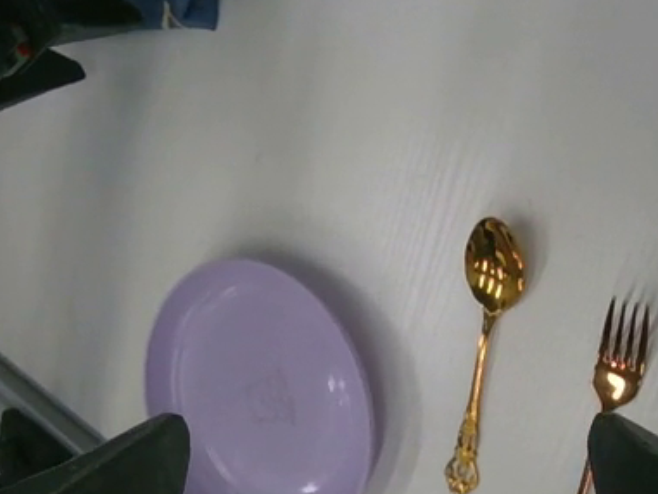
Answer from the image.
Assuming the gripper stays put, which way should the fork at pixel (620, 361) be moved to align with it? Answer left or right.
left
From the viewpoint of the camera, is the gold spoon at pixel (494, 254) to the right or left of the fork at pixel (620, 361)?
left
Image-space vertical direction of the fork at pixel (620, 361) relative to the gold spoon at pixel (494, 254): up or down?
down
